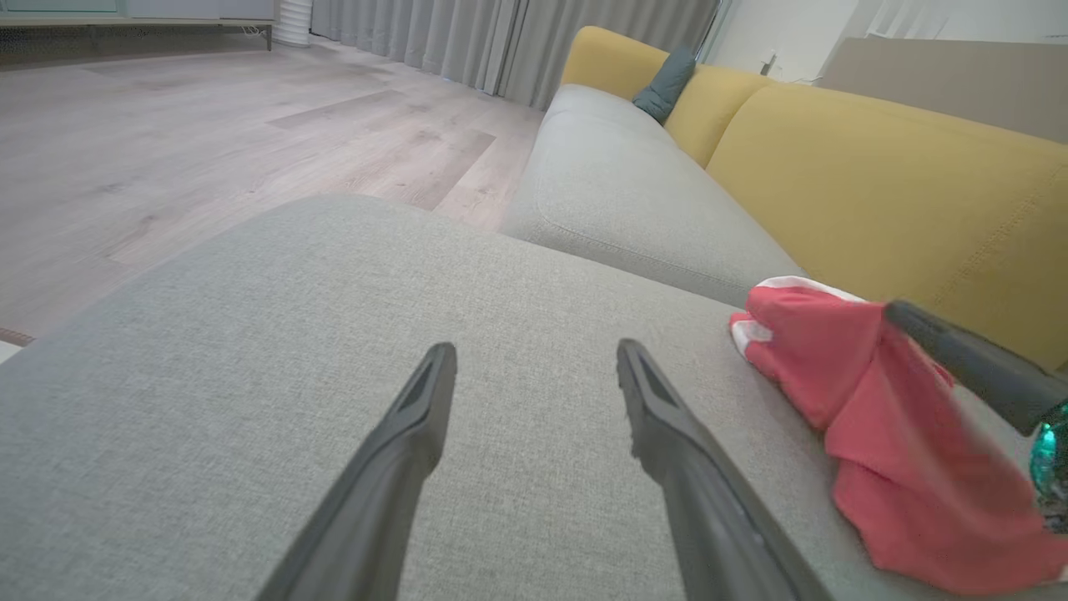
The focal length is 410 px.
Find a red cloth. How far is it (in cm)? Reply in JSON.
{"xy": [932, 495], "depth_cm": 21.2}
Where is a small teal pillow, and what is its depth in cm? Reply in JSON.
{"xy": [657, 98], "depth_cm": 216.8}
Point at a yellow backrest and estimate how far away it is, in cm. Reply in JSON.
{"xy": [906, 197], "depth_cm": 65.1}
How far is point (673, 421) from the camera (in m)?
0.08
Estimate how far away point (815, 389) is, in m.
0.28
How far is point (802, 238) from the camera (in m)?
0.87
